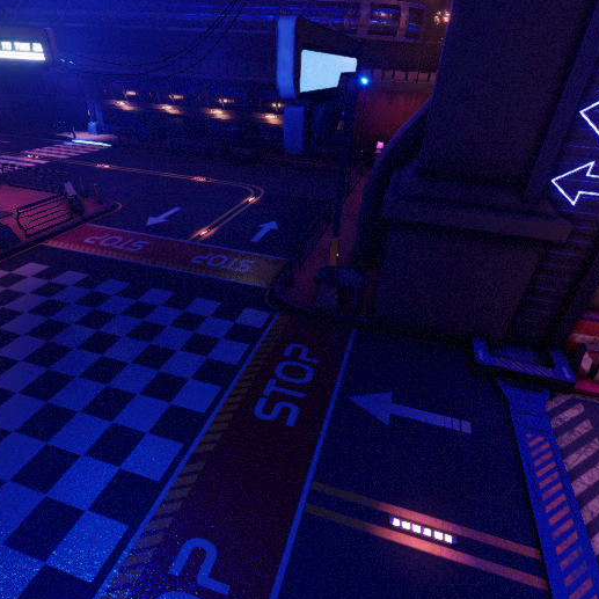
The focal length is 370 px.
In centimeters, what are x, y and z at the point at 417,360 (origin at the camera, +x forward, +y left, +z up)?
(1070, -343, -180)

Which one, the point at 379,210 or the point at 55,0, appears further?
the point at 55,0

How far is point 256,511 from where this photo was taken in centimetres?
677

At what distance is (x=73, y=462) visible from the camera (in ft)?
24.4

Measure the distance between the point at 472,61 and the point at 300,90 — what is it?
5.39 meters

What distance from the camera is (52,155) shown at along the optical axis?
29872mm

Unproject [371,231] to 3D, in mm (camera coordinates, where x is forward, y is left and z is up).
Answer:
(14447, -2769, 2607)

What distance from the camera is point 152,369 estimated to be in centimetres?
987

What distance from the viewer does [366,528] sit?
6597 mm

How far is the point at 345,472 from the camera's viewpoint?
7553 mm

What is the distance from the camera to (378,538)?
21.2 ft

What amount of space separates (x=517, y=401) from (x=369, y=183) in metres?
8.62

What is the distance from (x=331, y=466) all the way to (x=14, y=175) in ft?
93.0

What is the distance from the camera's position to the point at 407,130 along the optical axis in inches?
490

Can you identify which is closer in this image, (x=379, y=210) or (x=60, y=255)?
(x=379, y=210)

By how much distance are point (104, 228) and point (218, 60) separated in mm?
21719

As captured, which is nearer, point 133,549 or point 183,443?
point 133,549

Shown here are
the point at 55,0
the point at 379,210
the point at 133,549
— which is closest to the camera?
the point at 133,549

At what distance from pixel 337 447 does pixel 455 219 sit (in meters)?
6.30

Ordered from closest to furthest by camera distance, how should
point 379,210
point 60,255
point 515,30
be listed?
1. point 515,30
2. point 379,210
3. point 60,255

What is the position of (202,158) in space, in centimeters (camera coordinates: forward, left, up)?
(3175, 820, 1184)

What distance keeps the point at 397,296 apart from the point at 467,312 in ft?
6.68

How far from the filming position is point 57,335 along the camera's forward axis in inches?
428
